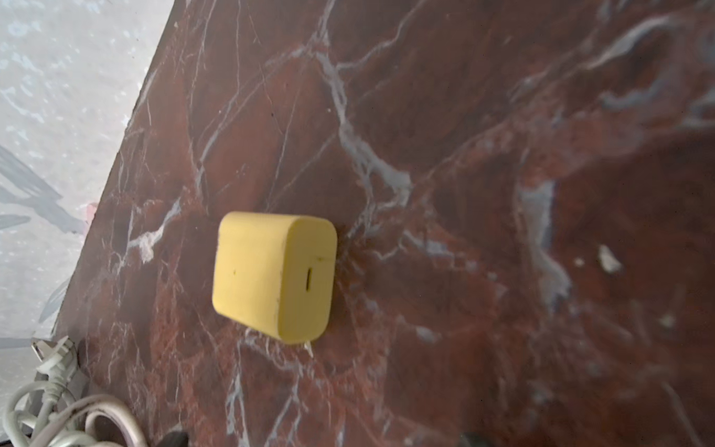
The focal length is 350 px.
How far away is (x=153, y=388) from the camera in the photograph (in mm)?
218

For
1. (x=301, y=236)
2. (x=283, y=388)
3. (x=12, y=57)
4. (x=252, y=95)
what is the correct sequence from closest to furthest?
(x=301, y=236)
(x=283, y=388)
(x=252, y=95)
(x=12, y=57)

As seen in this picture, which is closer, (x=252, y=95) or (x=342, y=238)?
(x=342, y=238)

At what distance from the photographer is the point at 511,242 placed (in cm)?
10.3

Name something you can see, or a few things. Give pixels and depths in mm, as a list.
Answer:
- counter [539,202]: 100 mm

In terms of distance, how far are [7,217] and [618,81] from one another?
0.449 m

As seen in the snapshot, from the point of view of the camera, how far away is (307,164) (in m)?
0.152

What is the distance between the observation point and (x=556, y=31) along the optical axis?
4.03 inches

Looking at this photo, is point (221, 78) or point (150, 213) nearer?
point (221, 78)

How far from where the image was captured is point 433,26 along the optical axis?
0.403 feet

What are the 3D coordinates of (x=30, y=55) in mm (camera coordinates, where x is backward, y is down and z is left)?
(-244, -116, 243)

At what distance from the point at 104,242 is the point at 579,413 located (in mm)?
346

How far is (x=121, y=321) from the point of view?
0.257 meters

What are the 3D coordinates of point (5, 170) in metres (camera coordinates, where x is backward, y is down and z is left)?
(-0.279, -0.043, 0.307)

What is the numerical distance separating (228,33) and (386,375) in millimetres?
186

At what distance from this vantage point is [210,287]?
18.8cm

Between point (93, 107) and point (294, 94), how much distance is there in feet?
0.787

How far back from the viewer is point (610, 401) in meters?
0.087
